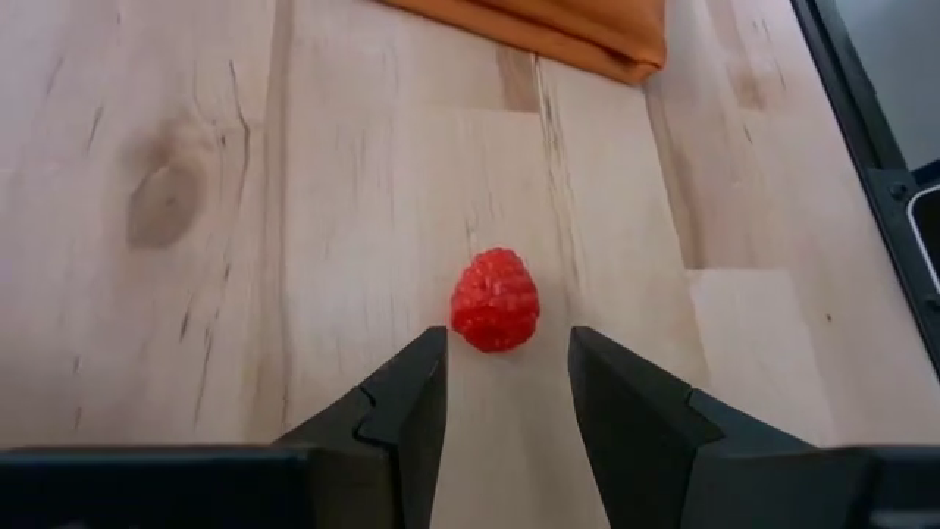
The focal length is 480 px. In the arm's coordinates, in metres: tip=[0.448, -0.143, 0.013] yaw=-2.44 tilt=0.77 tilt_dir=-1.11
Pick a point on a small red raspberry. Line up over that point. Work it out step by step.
Small red raspberry: pixel (495, 300)
Where the gripper would land: (492, 369)
Gap right in the picture ≈ -0.003 m
Gap up in the picture ≈ 0.015 m
Picture right, in the arm's axes = (cos(yaw), sin(yaw)) = (cos(-2.44), sin(-2.44)) = (-0.764, -0.645)
Picture up, in the arm's axes = (-sin(yaw), cos(yaw)) = (0.645, -0.764)
Move = gap right · picture right + gap up · picture up = -0.003 · (-0.764, -0.645) + 0.015 · (0.645, -0.764) = (0.012, -0.010) m
Goal = tip + move = (0.448, -0.143) + (0.012, -0.010) = (0.460, -0.153) m
Distance to move = √(0.012² + (-0.010)²) = 0.016 m
Already lined up (within 0.02 m)? 0.016 < 0.02, so yes
